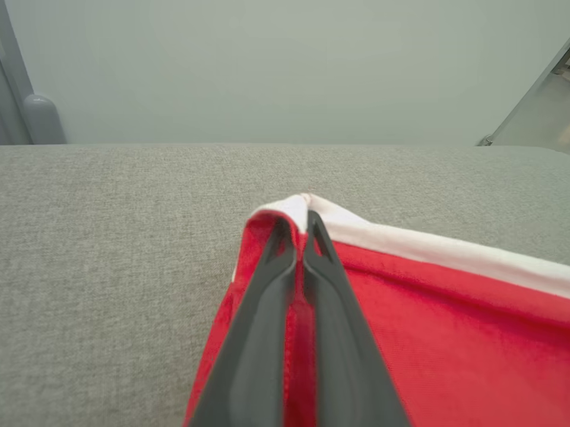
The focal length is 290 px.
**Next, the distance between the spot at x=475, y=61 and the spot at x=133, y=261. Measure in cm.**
Approximately 65.8 cm.

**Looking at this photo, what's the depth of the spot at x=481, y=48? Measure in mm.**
Roughly 504 mm from the viewpoint.

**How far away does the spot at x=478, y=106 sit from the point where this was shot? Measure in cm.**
Depth: 61.1 cm.

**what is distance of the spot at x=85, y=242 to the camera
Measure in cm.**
It's roughly 13.2 cm from the lens.

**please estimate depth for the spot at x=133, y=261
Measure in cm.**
It's about 13.0 cm away.

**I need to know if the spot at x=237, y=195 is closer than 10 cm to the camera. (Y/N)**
N

